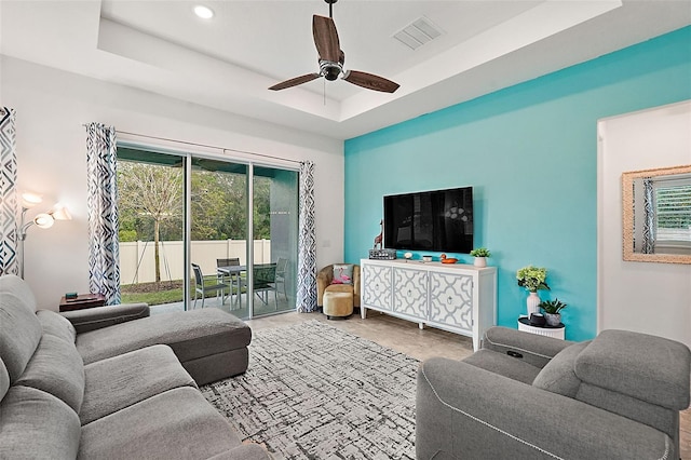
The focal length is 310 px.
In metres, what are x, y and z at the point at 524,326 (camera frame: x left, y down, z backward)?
(-1.75, 0.94, -3.05)

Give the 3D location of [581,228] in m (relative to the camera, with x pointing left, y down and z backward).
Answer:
(-2.30, -0.02, -3.04)

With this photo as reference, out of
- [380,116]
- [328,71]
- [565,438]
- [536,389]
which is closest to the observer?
[565,438]

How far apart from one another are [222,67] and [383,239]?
123 inches

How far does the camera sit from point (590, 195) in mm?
2977

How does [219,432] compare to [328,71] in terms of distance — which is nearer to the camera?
[219,432]

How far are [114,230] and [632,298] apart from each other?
5.73 meters

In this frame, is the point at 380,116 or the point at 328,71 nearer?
the point at 328,71

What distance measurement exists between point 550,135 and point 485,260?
148 centimetres

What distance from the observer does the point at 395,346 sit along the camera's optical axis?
3533 millimetres

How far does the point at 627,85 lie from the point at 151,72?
458 cm

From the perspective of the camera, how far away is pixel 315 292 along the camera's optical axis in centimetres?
517

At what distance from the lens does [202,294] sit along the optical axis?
4289 millimetres

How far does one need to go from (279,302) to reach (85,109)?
350cm

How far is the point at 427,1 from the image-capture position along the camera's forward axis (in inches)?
103

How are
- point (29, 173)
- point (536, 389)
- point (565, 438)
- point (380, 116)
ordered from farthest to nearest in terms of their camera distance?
point (380, 116) > point (29, 173) > point (536, 389) > point (565, 438)

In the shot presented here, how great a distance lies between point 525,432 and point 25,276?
4327mm

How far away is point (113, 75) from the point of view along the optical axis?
11.0 ft

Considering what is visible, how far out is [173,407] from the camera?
146cm

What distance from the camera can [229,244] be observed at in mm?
4539

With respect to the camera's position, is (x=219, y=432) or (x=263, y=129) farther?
(x=263, y=129)

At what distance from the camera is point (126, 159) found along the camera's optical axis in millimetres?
3791

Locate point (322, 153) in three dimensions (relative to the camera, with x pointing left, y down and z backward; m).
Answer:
(0.41, -1.33, -5.45)
